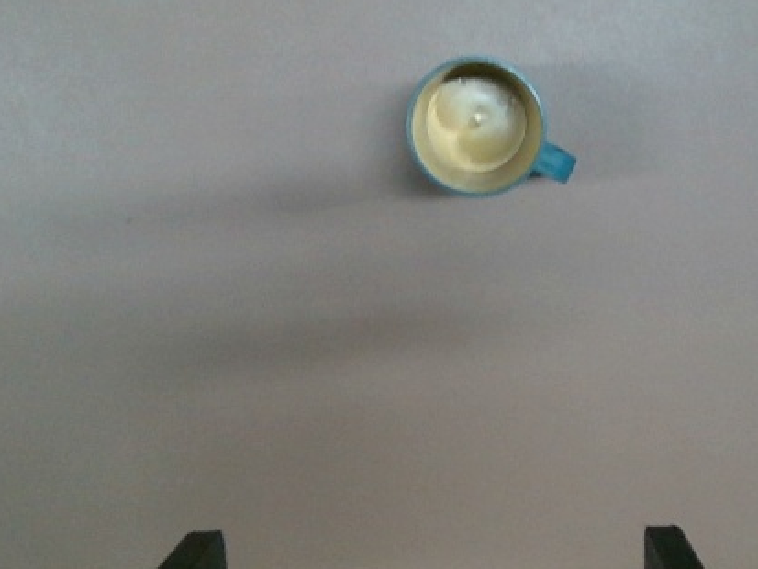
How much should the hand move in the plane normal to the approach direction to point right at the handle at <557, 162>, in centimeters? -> 6.2 cm to the right; 10.2 cm up
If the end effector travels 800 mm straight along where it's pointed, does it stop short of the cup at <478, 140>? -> nope
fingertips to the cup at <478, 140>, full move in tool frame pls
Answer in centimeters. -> 0.9 cm to the right; 11.9 cm up; 36.2 cm forward
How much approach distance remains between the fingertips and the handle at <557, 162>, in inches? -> 12.9 in
